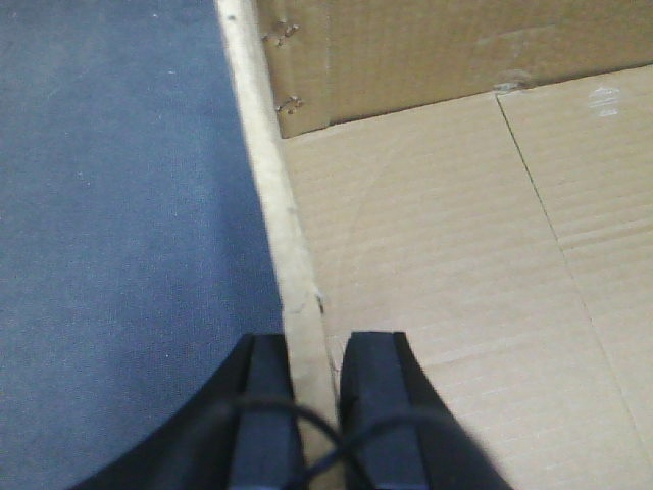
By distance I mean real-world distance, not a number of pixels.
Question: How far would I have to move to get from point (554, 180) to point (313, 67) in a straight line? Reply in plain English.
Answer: The distance is about 16.3 centimetres.

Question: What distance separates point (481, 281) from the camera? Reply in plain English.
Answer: That's 28.7 centimetres.

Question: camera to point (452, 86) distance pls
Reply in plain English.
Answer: Around 32.1 centimetres.

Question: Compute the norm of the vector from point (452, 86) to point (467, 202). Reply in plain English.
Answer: It's about 7.6 centimetres.

